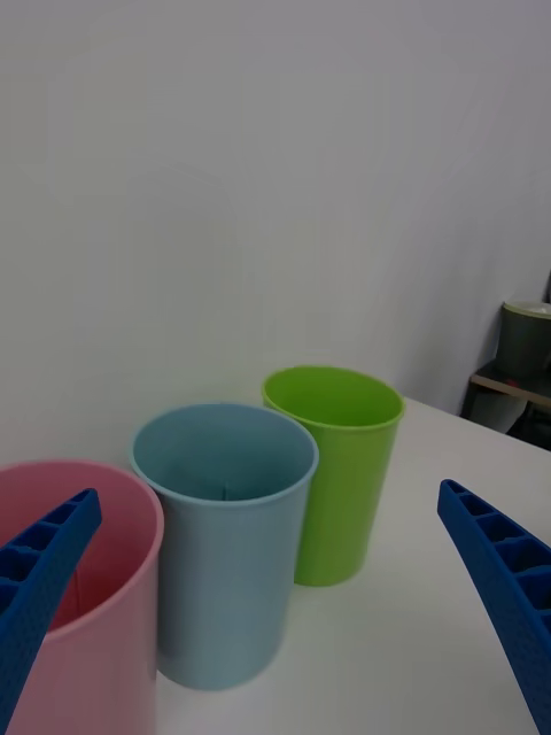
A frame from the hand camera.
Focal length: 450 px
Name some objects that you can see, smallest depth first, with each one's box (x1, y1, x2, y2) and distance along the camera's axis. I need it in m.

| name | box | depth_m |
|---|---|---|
| pink plastic bin | [0, 461, 164, 735] | 0.255 |
| light blue plastic bin | [131, 403, 318, 690] | 0.492 |
| green plastic bin | [263, 365, 404, 586] | 0.600 |
| dark gray bucket | [496, 302, 551, 378] | 1.589 |

